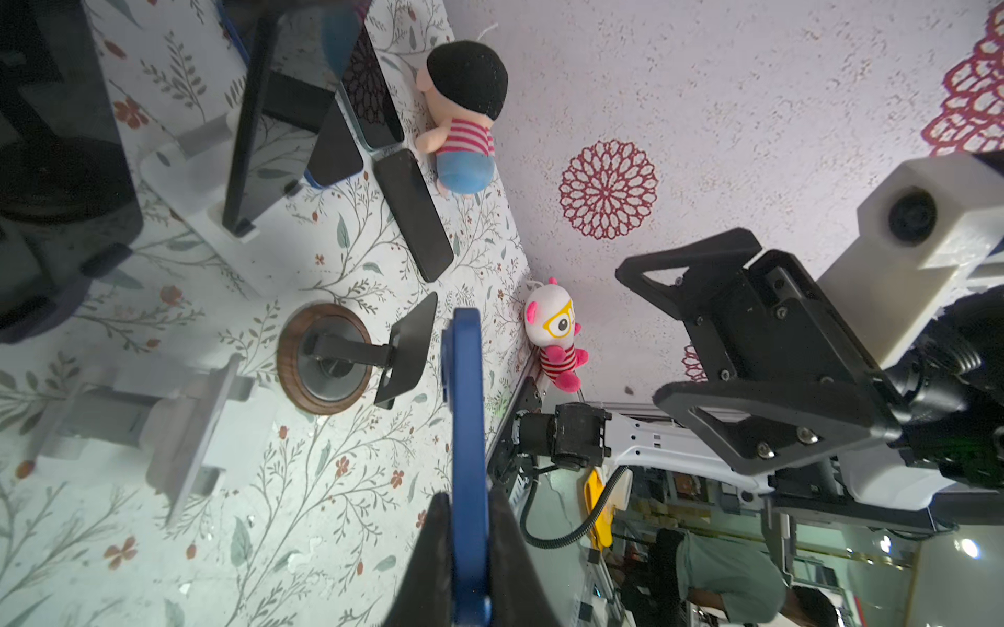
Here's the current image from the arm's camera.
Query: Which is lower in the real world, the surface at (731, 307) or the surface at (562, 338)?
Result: surface at (562, 338)
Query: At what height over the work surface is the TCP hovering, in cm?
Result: 23.3
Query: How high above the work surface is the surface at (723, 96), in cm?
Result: 34.7
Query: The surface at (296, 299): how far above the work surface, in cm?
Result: 0.0
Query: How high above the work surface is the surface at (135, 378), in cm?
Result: 0.0
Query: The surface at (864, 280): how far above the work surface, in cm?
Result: 35.8
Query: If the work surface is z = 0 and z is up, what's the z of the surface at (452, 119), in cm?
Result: 4.7
